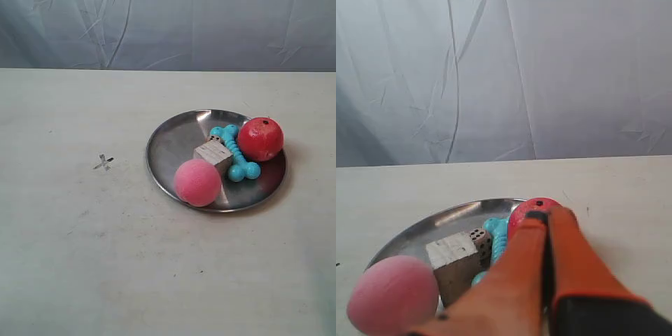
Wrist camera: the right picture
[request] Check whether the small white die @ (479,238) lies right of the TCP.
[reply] no
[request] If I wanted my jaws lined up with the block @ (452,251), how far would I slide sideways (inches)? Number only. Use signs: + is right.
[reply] -4.1
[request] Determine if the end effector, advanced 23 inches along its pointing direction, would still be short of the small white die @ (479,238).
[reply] no
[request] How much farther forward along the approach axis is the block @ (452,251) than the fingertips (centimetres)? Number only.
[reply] 24.6
